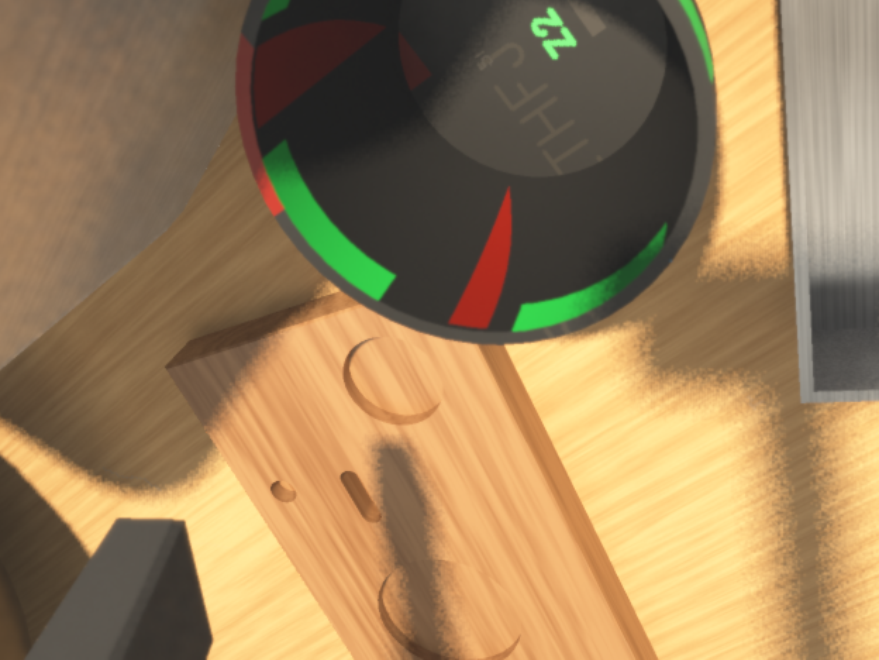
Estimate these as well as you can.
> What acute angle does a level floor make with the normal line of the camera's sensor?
~56 degrees.
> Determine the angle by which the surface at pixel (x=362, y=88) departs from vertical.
~16 degrees.
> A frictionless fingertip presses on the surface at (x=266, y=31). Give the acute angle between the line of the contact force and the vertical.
~89 degrees.
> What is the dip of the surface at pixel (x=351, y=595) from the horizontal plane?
~0 degrees.
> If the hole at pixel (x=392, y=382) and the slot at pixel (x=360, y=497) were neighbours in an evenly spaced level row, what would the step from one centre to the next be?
~3 cm.
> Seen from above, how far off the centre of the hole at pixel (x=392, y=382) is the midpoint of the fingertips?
~6 cm.
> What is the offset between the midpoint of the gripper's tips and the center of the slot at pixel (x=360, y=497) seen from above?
~8 cm.
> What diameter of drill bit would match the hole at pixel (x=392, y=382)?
~2 cm.
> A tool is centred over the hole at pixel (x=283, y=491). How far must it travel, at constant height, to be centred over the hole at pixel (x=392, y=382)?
~4 cm.
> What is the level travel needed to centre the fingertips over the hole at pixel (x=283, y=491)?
~10 cm.
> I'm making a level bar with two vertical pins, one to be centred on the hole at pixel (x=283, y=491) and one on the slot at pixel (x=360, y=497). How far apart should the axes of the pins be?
~2 cm.
